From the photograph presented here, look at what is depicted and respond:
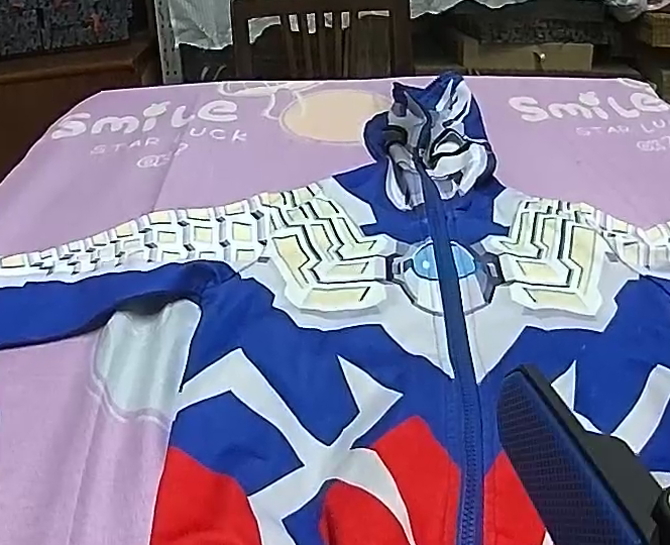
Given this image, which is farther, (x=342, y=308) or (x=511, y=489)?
(x=342, y=308)

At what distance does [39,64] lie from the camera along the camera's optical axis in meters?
1.37

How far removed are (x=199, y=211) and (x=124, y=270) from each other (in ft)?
0.35

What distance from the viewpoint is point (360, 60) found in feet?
4.08

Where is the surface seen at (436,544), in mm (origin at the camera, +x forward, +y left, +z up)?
(273, -51, -129)

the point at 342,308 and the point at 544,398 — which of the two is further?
the point at 342,308

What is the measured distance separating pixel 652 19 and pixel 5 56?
1.68 meters

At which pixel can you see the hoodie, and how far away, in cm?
(439, 401), 35.1 cm

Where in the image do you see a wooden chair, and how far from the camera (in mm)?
(323, 32), 1162 mm

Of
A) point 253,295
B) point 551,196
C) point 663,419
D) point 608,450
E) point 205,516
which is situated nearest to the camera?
point 608,450

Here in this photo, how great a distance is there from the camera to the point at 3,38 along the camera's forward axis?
4.594 feet

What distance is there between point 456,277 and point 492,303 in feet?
0.12

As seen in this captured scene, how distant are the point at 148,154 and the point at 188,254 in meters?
0.24

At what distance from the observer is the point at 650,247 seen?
476 millimetres

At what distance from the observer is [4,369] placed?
375 mm

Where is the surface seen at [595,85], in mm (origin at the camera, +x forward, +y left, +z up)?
(867, -409, 272)

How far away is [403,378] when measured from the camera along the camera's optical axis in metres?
0.37

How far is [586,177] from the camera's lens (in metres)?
0.63

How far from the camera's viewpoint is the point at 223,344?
39.3 centimetres
